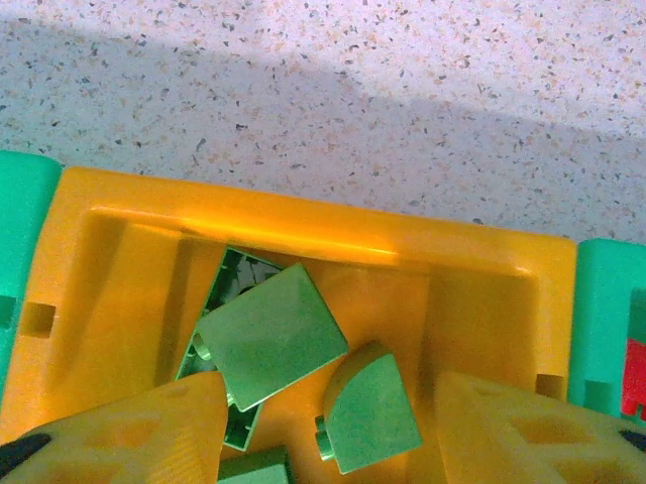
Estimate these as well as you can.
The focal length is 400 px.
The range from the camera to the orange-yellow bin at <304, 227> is 9.2 cm.
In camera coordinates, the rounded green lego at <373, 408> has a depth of 12.8 cm.
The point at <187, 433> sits 6.8 cm from the camera.
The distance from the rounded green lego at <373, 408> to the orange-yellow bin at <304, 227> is 7.1 cm.
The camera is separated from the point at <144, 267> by 12.1 cm.
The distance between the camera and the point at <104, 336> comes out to 10.3 cm.
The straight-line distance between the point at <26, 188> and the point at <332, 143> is 11.4 cm.
